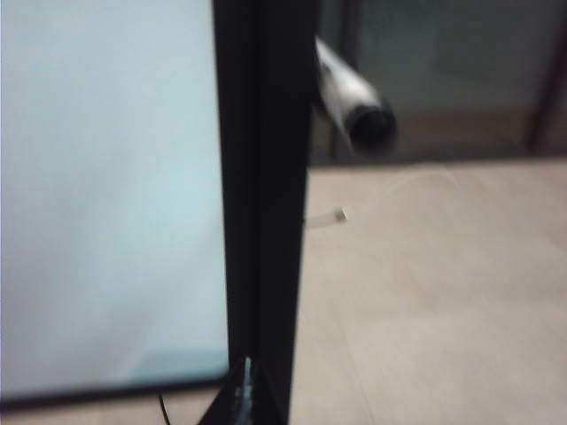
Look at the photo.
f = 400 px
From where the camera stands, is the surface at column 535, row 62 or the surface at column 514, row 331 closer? The surface at column 514, row 331.
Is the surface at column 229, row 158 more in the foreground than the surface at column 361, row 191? Yes.
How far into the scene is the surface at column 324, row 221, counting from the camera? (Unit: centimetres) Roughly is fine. 164 cm.
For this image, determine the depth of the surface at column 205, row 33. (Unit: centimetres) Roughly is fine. 15 cm.
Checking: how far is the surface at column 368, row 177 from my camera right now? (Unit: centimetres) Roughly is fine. 196 cm.
